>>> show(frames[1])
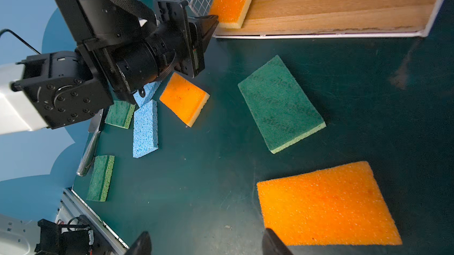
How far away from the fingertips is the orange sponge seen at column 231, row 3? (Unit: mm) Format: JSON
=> {"result_mm": 367}
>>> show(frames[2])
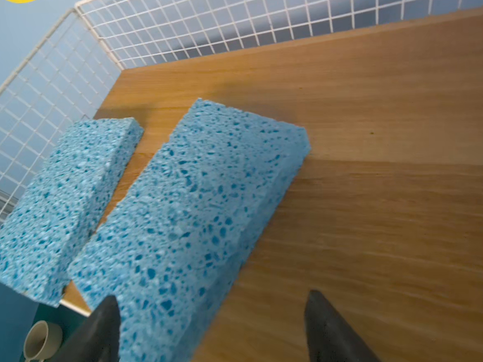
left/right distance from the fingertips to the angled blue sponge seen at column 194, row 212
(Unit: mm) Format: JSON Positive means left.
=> {"left_mm": 6}
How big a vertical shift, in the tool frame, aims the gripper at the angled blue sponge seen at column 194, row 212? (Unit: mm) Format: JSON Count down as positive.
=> {"down_mm": -5}
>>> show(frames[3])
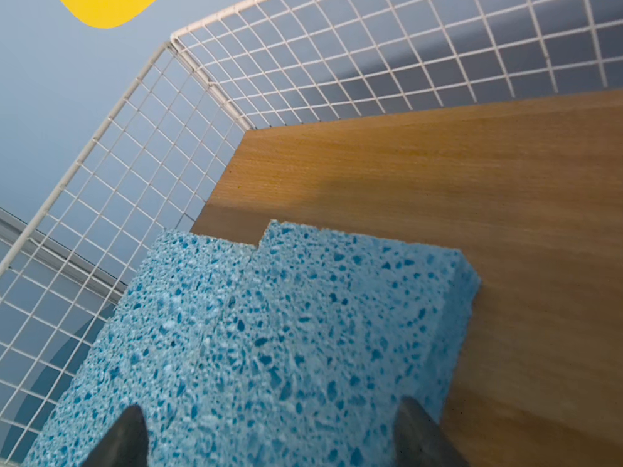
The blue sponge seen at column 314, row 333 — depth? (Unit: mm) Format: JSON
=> {"result_mm": 124}
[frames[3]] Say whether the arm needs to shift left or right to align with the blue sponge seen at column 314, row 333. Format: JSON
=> {"result": "right"}
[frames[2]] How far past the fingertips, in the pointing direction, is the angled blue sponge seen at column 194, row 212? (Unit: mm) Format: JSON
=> {"result_mm": 45}
